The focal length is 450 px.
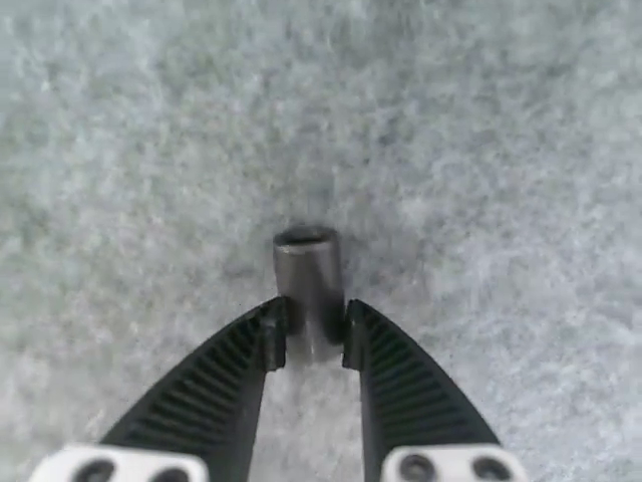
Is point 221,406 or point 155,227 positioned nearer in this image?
point 221,406

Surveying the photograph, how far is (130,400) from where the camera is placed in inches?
5.70

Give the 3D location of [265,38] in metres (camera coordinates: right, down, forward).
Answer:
(-0.017, -0.051, 0.114)

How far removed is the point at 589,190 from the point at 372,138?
0.210 ft

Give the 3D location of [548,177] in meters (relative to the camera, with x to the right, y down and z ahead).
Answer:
(0.061, -0.018, 0.128)

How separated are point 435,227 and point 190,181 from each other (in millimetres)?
70

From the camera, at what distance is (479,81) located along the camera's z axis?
0.391 feet

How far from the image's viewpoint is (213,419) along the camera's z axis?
0.08 meters

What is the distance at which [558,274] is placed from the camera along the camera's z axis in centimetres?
13.7

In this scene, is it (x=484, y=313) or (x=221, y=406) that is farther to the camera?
(x=484, y=313)

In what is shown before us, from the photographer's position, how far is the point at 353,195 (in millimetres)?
127

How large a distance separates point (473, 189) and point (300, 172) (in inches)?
1.93

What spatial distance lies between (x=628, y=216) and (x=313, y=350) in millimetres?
99

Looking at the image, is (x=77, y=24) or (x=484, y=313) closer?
(x=77, y=24)

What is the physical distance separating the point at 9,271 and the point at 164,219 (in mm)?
48

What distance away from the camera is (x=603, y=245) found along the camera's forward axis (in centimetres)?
13.5

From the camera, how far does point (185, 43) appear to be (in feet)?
0.38

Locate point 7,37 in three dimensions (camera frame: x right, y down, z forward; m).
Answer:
(-0.081, -0.051, 0.112)

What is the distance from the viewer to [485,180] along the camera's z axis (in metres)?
0.13

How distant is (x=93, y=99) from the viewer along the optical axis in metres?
0.12

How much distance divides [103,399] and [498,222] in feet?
0.44

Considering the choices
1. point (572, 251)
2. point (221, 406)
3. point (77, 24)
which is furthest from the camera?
point (572, 251)

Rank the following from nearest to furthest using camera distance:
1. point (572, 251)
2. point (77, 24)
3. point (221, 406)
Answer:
point (221, 406), point (77, 24), point (572, 251)
